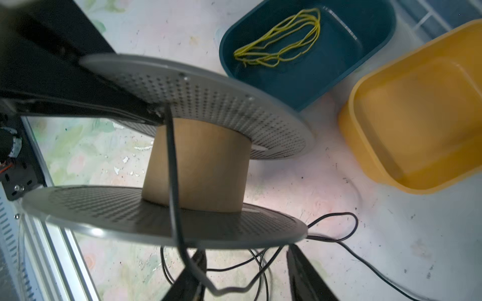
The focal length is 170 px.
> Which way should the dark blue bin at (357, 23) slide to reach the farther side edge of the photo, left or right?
left
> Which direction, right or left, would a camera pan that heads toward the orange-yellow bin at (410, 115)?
right
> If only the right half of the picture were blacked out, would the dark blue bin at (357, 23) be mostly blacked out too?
yes
